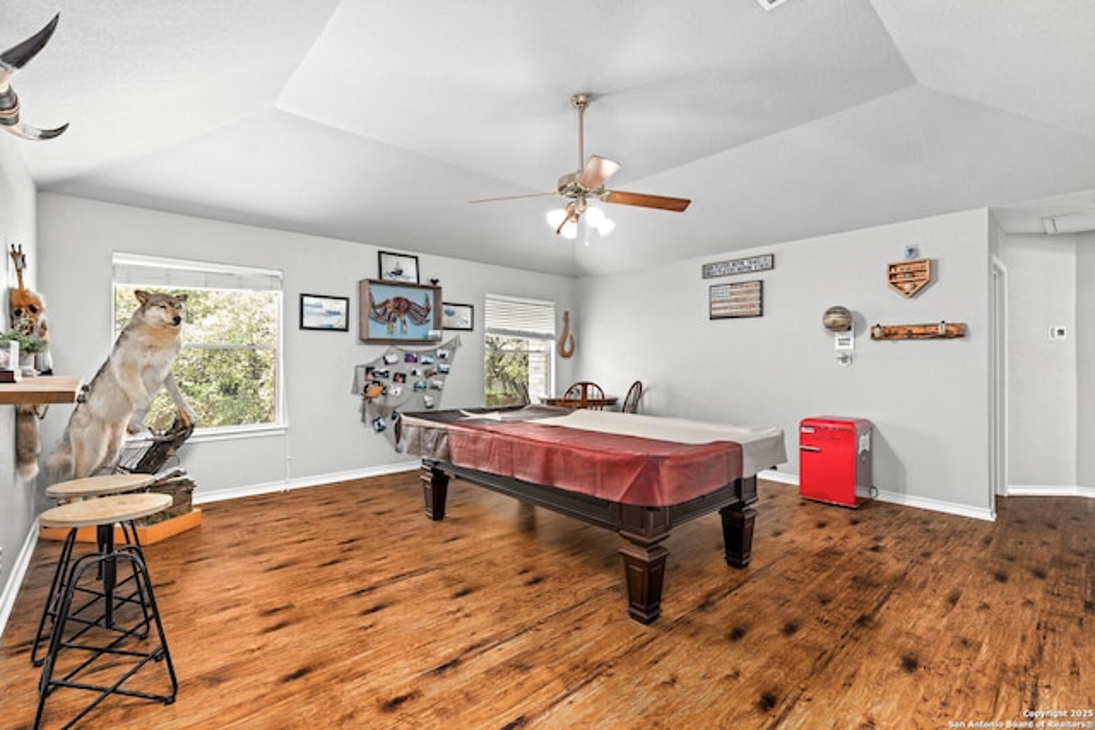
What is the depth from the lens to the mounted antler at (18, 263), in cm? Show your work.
Opposite edges: (13, 243), (24, 289)
True size across the line of sight ≈ 24.5 cm
Size in the image = sqrt((24 - 13)^2 + (289 - 243)^2) = 47 px
Focal length ≈ 510 px
Distance from the camera = focal length * true size / size in the image = 510 * 24.5 / 47 = 265.9 cm
